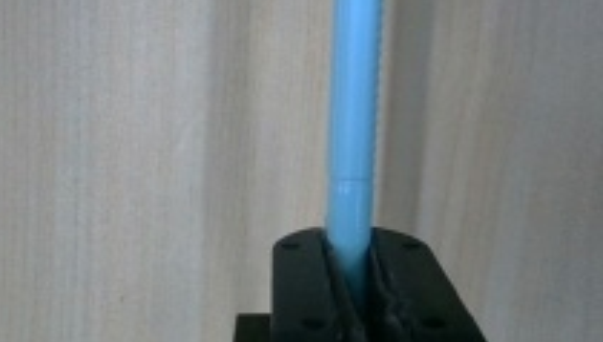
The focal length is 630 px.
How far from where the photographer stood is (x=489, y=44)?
14.7cm

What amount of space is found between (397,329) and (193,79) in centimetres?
9.0

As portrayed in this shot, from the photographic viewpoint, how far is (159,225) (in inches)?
5.83

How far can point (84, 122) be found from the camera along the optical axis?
14.8 cm

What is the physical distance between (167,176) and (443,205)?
0.065m

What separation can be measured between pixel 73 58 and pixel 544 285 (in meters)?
0.123

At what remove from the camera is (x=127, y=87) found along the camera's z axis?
14.7cm

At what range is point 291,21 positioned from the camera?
0.481ft

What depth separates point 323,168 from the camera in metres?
0.147

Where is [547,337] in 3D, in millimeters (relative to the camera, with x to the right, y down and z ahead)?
(60, 41, 149)

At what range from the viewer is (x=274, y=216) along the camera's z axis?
14.8 cm

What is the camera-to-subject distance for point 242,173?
0.148 m

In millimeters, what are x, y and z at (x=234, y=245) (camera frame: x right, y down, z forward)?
(-16, 18, 148)

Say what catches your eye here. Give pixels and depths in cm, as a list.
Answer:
- straw (354, 107): 8.9 cm

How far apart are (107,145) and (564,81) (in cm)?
10.7
